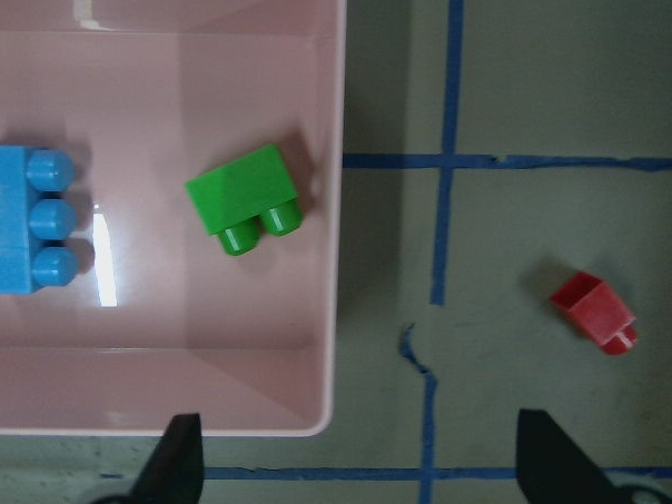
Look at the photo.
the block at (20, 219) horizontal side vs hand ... left
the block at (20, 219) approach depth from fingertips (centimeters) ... 17
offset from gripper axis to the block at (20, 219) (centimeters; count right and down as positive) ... (-20, -5)
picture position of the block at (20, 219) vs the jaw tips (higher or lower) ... higher
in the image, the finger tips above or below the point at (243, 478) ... above
